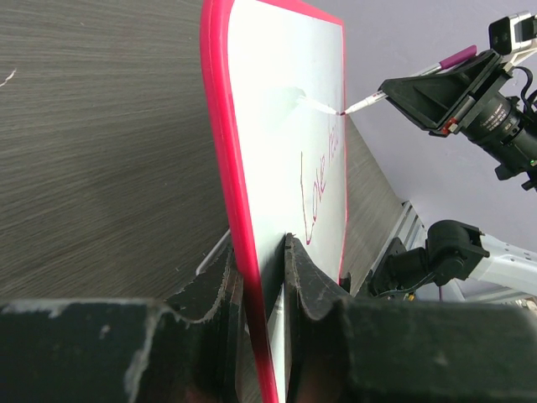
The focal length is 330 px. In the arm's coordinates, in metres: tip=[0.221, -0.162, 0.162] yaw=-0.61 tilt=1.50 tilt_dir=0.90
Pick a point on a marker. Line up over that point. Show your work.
Marker: pixel (471, 50)
Where the gripper would land: (261, 243)
Error right in the image ≈ 0.229 m
Error up in the image ≈ 0.290 m
Image right, in the arm's axes = (cos(yaw), sin(yaw)) = (cos(-0.61), sin(-0.61)) = (0.820, -0.573)
Image up, in the arm's axes = (-sin(yaw), cos(yaw)) = (0.573, 0.820)
Move = error right × image right + error up × image up = 0.229 × (0.820, -0.573) + 0.290 × (0.573, 0.820) = (0.354, 0.107) m
Target = tip + move = (0.221, -0.162) + (0.354, 0.107) = (0.575, -0.055) m
Distance to move = √(0.354² + 0.107²) = 0.370 m
Lined up already (within 0.02 m)? 0.370 ≥ 0.02, so no
